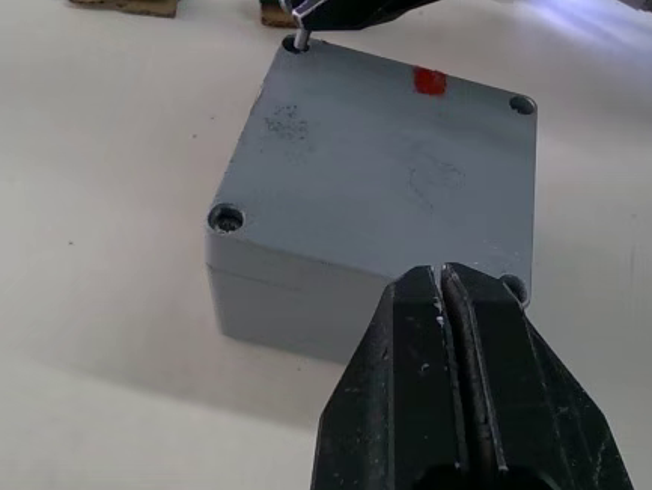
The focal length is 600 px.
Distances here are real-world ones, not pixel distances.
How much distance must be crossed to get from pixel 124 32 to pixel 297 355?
15.4 cm

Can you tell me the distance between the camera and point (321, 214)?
14.2 centimetres

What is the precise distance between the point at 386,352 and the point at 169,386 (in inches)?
4.62

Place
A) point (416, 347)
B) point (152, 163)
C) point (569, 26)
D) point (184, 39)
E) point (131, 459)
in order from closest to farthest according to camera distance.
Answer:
point (416, 347), point (131, 459), point (152, 163), point (184, 39), point (569, 26)

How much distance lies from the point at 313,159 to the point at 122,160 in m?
0.092

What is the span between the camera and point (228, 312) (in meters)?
0.167

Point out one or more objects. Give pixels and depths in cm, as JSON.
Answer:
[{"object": "lid", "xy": [390, 168], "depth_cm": 15.2}]

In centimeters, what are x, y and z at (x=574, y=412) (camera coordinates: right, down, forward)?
(2.7, 1.8, 6.3)

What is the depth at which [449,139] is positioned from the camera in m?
0.159

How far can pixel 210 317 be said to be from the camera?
185mm

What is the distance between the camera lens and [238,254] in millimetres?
141

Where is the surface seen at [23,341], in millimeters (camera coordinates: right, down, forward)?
(-85, 27, 175)

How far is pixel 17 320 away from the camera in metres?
0.178

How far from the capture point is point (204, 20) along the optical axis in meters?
0.256

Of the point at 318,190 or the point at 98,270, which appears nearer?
the point at 318,190

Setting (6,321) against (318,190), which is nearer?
(318,190)

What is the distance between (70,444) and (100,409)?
0.036ft

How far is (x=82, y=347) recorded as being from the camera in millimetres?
176
